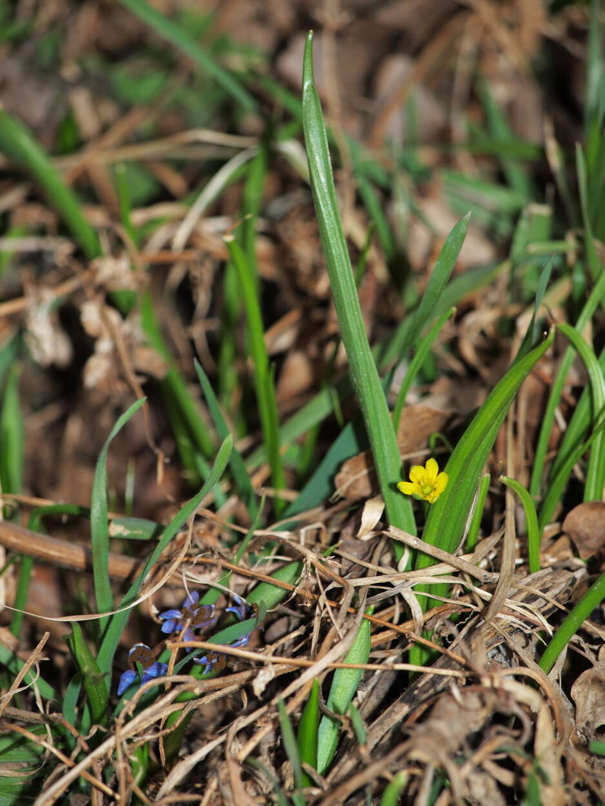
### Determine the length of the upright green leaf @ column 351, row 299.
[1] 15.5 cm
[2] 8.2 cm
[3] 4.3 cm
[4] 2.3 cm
1

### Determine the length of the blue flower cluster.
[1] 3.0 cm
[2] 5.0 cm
2

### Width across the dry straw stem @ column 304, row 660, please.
0.2 cm.

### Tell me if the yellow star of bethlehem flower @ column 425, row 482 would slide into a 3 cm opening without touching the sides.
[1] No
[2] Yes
2

